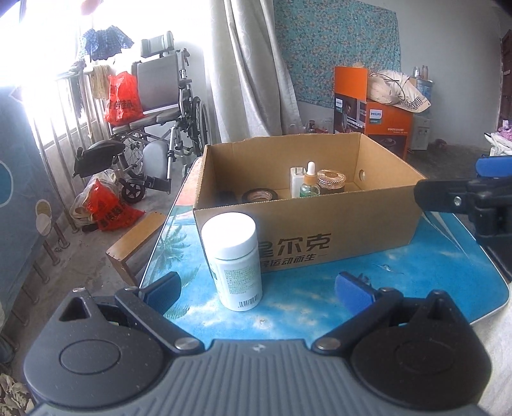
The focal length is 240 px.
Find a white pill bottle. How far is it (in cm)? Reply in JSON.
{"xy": [230, 239], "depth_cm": 21.8}
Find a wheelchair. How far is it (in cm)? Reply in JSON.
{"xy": [143, 156], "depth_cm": 110.7}
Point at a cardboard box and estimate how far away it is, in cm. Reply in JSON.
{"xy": [376, 215], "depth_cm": 28.5}
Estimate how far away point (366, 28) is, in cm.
149.1
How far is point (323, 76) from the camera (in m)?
1.787
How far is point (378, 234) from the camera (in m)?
0.308
